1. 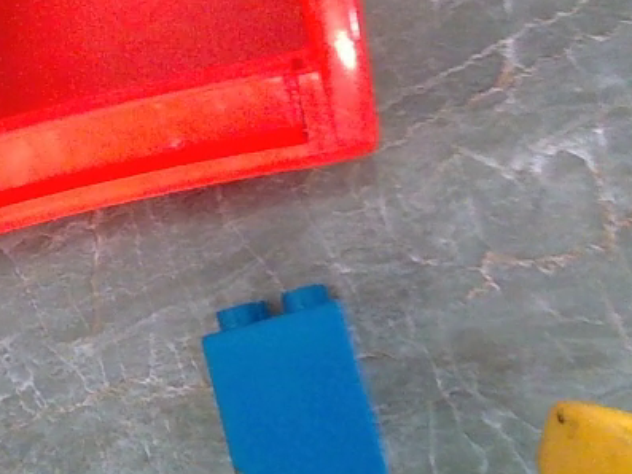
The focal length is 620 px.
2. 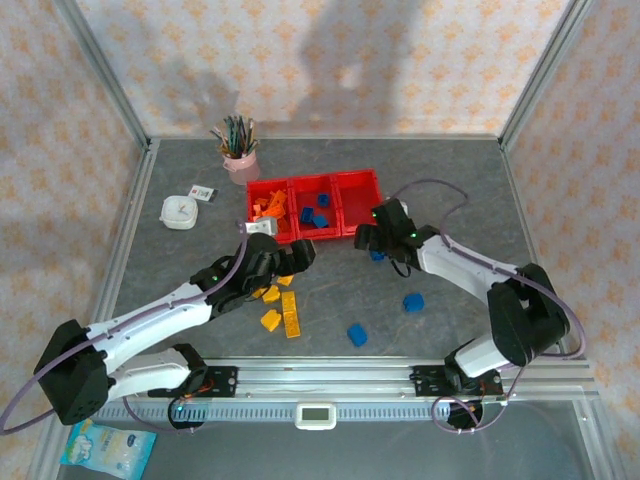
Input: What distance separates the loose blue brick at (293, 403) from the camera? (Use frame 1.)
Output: 13.7 cm
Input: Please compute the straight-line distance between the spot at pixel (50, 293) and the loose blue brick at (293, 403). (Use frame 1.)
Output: 8.5 cm
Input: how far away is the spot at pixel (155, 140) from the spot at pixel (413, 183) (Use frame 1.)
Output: 7.0 cm
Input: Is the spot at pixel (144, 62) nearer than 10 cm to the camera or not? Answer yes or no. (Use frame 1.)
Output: no
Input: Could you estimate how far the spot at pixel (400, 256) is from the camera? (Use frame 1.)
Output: 16.8 cm
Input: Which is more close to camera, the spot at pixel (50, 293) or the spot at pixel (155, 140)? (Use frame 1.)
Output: the spot at pixel (155, 140)
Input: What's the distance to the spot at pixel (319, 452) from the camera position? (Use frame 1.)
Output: 13.5 cm
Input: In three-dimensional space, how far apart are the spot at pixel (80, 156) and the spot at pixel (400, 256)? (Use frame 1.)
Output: 8.5 cm
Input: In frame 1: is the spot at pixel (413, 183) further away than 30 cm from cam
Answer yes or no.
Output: no
